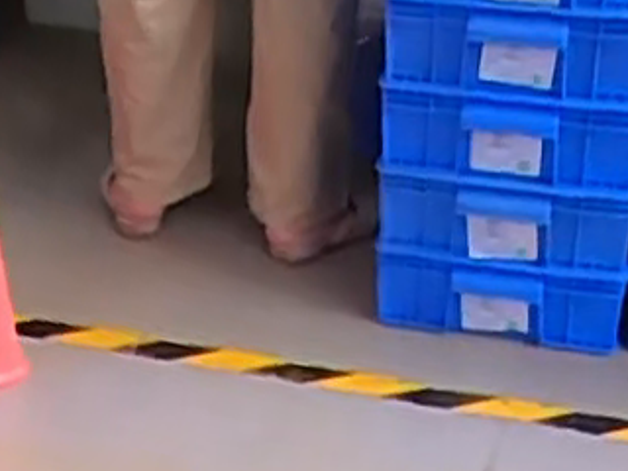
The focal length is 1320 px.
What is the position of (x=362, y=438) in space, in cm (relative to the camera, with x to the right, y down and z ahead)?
(5.1, 21.3, 138.1)

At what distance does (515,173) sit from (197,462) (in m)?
0.46

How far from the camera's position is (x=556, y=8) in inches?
54.24

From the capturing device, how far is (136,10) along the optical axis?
150.5 centimetres

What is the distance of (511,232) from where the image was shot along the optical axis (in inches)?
57.79

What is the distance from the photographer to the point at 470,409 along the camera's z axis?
1.42 m

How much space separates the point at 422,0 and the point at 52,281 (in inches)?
21.23

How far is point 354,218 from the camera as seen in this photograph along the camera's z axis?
5.496ft

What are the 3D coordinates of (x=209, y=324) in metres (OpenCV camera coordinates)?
(-0.124, 0.106, 1.563)

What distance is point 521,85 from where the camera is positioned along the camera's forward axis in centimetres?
140.0

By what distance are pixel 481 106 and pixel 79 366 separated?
51.7 cm

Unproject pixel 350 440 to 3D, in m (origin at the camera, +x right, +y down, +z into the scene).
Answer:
(0.038, 0.213, 1.372)

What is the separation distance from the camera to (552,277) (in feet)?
4.88

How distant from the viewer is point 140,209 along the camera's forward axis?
5.658 feet

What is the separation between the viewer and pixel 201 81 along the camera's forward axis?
5.265 feet
